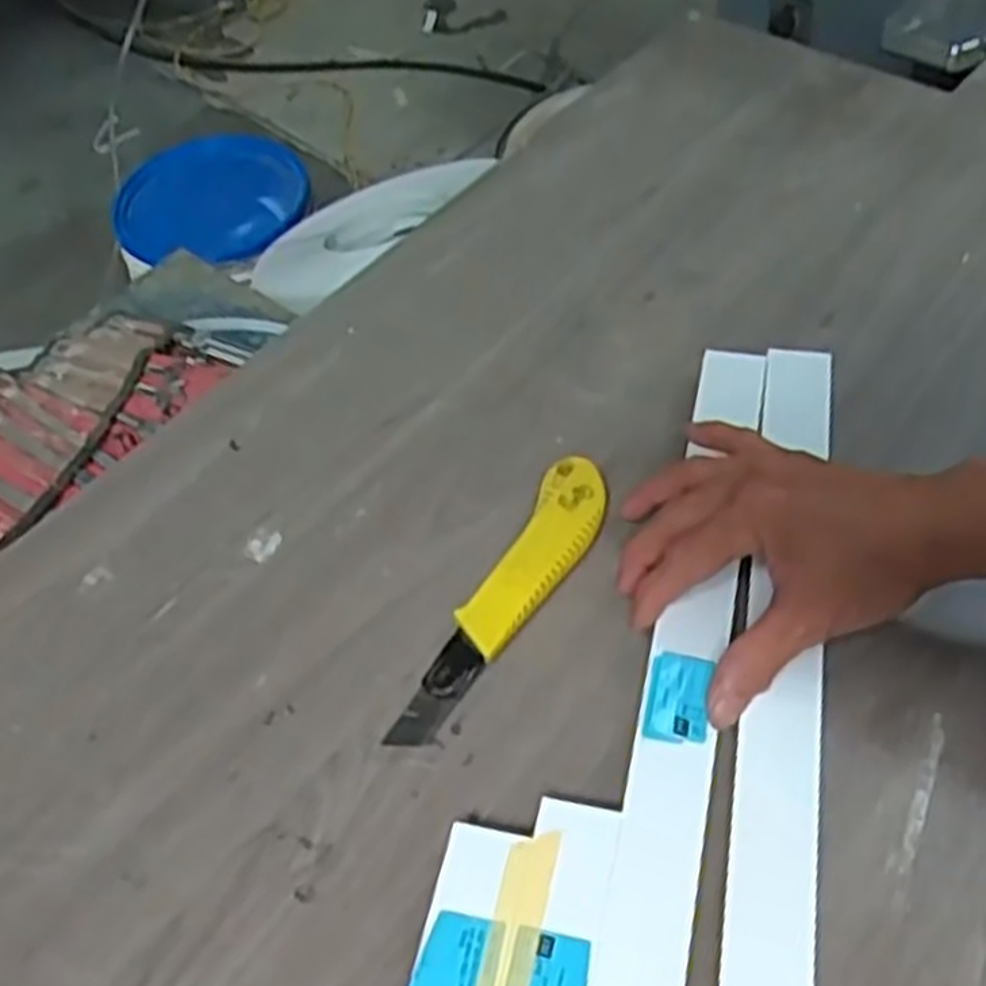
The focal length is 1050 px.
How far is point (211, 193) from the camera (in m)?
1.602
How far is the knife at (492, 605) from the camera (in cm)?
51.1
